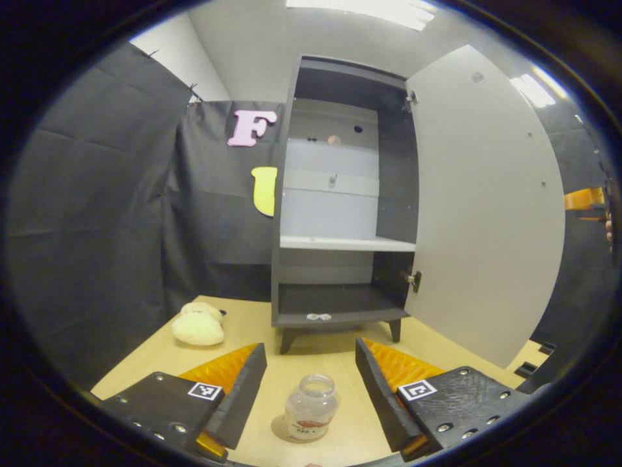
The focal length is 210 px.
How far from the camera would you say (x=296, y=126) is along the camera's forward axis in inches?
27.45

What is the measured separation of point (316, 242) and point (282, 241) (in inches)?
2.78

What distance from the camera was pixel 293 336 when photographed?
0.48 m

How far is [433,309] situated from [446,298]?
5.1 cm

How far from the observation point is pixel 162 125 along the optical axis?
2.625 ft

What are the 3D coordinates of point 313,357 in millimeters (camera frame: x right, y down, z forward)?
(6, 368, 455)

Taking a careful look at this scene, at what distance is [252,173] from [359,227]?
2.381 feet

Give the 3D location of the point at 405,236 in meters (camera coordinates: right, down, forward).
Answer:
(0.283, 0.010, 0.575)

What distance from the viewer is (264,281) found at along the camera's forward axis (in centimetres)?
103.7

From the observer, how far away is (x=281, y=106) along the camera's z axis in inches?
48.63

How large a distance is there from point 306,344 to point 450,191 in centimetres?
58.8

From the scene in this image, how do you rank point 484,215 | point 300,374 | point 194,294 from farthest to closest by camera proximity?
point 194,294 → point 300,374 → point 484,215

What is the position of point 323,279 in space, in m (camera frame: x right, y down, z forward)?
(0.045, 0.184, 0.717)

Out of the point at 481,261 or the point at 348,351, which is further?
the point at 348,351

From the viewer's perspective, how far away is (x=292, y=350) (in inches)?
18.99

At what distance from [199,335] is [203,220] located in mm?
728

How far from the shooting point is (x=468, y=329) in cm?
27.6

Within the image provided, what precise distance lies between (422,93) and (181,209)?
1.21 m

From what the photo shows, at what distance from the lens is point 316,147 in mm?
721

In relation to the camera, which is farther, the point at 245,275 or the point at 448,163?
the point at 245,275

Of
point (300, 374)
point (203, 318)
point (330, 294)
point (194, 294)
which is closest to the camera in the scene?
point (300, 374)

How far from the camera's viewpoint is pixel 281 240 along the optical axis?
0.43 metres

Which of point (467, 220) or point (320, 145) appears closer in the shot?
point (467, 220)
